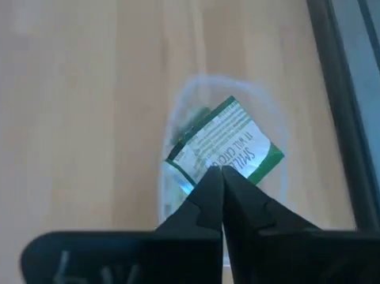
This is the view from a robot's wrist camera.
how far away is the point at column 52, row 125 from the camera in this shot
In m, please. Answer in JSON. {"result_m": 0.221}
Give me the range from the camera to the point at column 219, row 212. In m, please. Answer in JSON. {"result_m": 0.067}
closest to cam between the point at column 83, row 144 and the point at column 252, row 33? Answer in JSON. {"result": "point at column 83, row 144"}
Along the viewing direction, how far away is the point at column 320, row 79 in m? Answer in JSON. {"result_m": 0.303}
Let me know the depth of the point at column 156, row 18. In m, please. Answer in JSON. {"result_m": 0.272}
I'm checking: the point at column 196, row 92 further than 0.5 m from the camera? Answer in JSON. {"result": false}
